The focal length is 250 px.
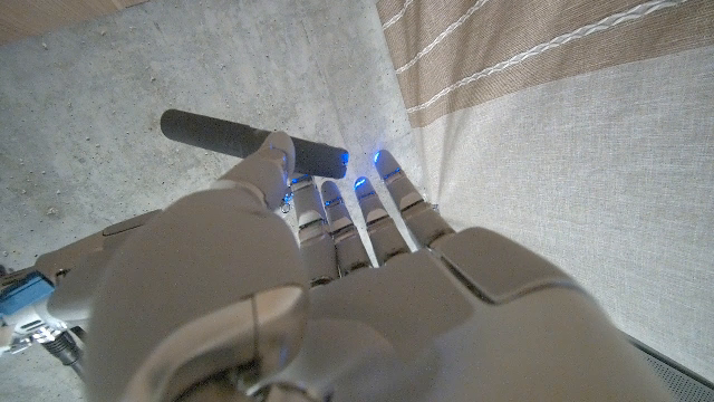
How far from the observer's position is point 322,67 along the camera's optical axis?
67.6 centimetres

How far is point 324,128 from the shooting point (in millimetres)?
722

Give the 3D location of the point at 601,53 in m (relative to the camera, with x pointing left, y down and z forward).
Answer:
(-0.334, -0.188, 0.334)

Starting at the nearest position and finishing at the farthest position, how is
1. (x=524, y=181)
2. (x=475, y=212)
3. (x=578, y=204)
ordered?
(x=578, y=204)
(x=524, y=181)
(x=475, y=212)

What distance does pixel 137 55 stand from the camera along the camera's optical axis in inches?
20.23

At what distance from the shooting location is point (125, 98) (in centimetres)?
52.3

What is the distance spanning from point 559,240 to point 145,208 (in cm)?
92.1

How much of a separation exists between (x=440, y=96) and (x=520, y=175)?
0.251 metres

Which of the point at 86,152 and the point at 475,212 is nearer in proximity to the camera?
the point at 86,152

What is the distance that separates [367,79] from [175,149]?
53.4cm

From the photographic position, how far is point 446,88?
1.946ft

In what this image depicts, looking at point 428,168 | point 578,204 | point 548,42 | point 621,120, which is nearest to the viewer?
point 621,120

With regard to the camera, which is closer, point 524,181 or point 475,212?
point 524,181

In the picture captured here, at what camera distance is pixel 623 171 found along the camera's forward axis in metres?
0.370

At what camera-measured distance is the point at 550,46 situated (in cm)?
37.8

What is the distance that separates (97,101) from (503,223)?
935 millimetres

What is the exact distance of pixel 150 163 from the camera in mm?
571

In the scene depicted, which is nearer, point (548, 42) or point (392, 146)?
point (548, 42)

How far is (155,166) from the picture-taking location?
1.894ft

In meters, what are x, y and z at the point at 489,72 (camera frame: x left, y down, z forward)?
(-0.259, -0.233, 0.471)

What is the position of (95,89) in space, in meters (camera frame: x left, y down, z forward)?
(0.514, -0.215, 0.502)

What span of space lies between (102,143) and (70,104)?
0.076 m

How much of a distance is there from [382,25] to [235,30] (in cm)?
36.4
